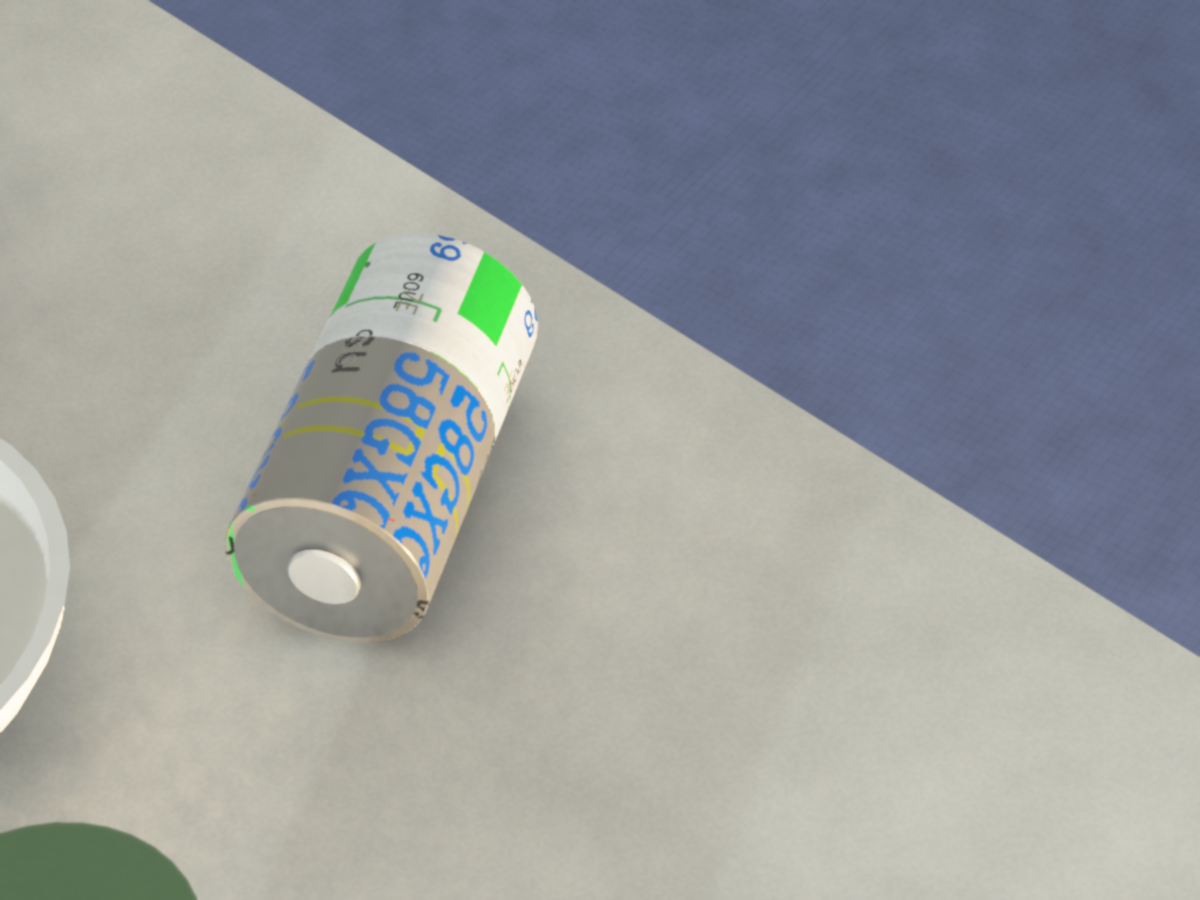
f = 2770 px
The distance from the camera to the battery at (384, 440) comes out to 424 millimetres.
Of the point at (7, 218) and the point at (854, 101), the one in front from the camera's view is the point at (7, 218).
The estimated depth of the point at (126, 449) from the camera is 469 millimetres.
